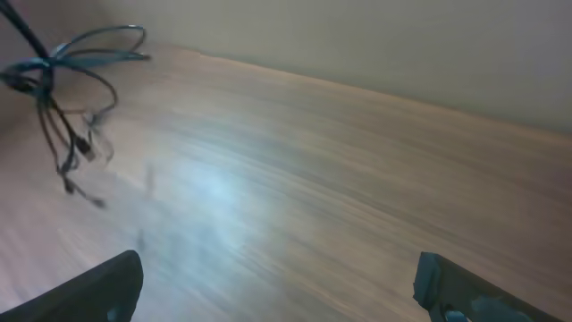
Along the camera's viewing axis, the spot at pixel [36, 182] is 63 centimetres out.
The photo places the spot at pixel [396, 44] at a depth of 49 centimetres.
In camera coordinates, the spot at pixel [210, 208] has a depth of 50 centimetres.
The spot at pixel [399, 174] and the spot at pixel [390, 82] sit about 20 centimetres from each other.
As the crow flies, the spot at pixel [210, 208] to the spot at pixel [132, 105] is 40 centimetres.
